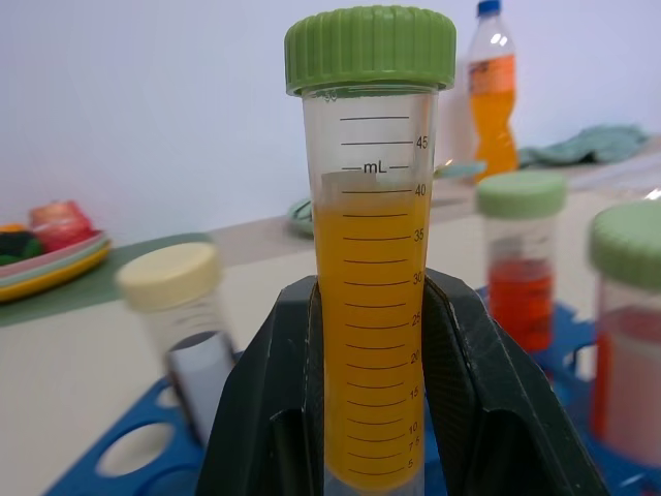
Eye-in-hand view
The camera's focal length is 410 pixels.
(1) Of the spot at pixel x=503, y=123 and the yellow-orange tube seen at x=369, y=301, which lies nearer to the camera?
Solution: the yellow-orange tube seen at x=369, y=301
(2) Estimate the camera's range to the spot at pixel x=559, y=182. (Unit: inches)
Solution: 6.2 in
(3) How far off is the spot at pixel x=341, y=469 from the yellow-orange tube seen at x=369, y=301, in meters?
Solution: 0.049 m
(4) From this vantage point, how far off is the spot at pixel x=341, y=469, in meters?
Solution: 0.103 m
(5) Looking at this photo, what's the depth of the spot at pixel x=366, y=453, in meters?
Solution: 0.097 m
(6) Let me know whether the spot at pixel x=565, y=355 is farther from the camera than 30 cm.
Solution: no
